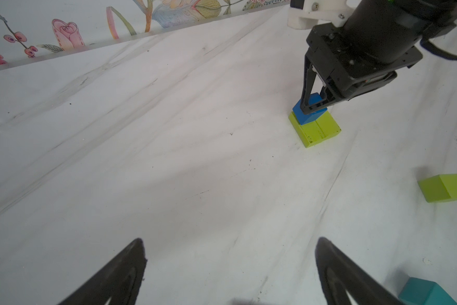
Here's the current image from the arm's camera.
Question: Sweeping the blue cube located at (303, 118) farther from the teal cube located at (423, 294): fingers go on which side of the blue cube located at (303, 118), right or left, in the camera view?
Answer: Right.

Question: Passing an item from the spot of the teal cube located at (423, 294) to the spot of the blue cube located at (303, 118), which image direction does it move: left or right?
Answer: Left.

